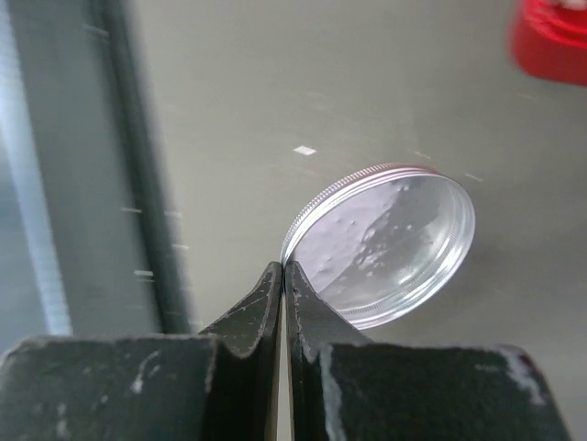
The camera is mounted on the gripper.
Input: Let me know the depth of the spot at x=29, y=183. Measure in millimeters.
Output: 346
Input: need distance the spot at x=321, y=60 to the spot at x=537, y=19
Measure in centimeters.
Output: 11.2
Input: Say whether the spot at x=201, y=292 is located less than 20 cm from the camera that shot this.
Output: no
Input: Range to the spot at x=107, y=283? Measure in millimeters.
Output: 314
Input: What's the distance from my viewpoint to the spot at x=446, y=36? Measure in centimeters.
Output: 19.2
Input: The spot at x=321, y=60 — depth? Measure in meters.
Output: 0.221
